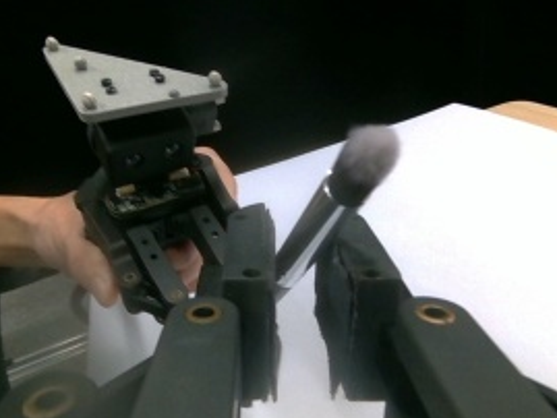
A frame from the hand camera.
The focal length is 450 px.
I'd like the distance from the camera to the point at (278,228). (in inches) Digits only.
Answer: 16.9
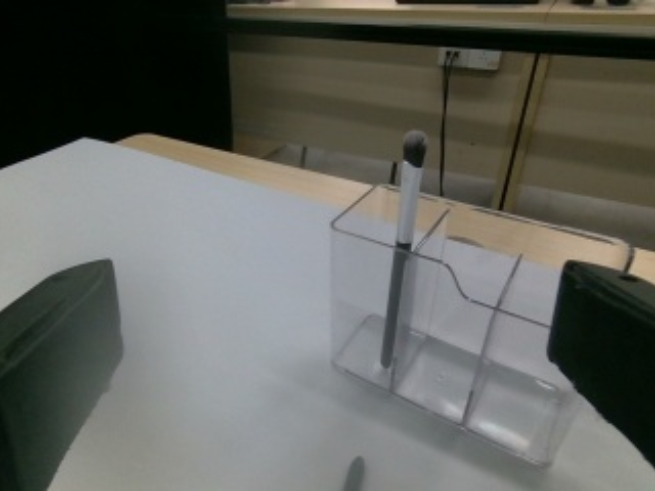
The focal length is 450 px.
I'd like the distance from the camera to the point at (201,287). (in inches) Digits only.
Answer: 13.5
